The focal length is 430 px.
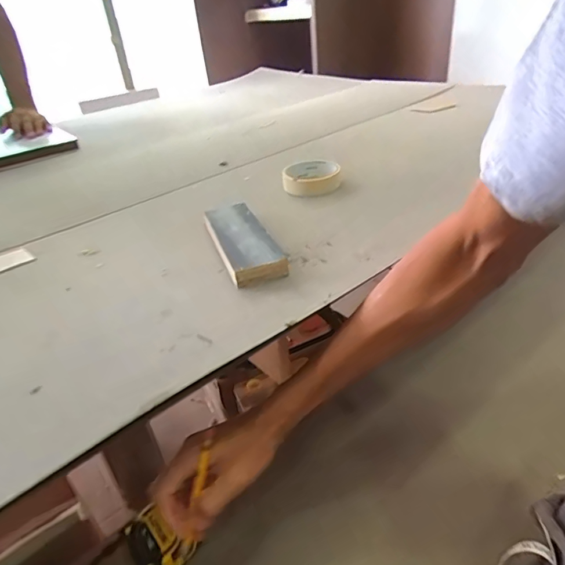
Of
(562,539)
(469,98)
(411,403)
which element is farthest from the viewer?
(469,98)

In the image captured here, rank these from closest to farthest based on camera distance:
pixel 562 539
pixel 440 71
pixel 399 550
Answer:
pixel 562 539 < pixel 399 550 < pixel 440 71

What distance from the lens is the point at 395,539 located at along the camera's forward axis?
46.1cm

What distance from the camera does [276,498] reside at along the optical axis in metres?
0.516

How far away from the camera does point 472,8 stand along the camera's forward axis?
5.170 feet

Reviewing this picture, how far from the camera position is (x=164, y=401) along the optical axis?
313 millimetres

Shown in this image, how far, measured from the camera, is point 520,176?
0.285 meters

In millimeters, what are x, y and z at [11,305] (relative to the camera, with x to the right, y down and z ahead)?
(-274, 24, 436)

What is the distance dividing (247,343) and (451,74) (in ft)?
5.692

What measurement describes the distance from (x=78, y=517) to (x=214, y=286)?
32.5 centimetres

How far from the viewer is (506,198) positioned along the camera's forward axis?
304 millimetres

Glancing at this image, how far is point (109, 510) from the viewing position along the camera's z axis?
0.523 m

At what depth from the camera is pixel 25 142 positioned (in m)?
0.880

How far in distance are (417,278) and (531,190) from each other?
126 mm

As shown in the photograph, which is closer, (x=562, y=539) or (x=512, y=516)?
(x=562, y=539)

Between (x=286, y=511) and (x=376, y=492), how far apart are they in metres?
0.108

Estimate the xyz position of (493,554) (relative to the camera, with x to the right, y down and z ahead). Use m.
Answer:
(0.217, 0.279, 0.442)

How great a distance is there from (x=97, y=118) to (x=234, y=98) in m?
0.394

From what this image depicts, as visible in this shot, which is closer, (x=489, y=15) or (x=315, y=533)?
(x=315, y=533)

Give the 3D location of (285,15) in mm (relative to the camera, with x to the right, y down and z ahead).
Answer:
(12, -963, 1551)

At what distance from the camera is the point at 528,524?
1.514ft

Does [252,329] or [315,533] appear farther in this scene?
[315,533]

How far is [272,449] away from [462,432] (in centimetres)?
29.7
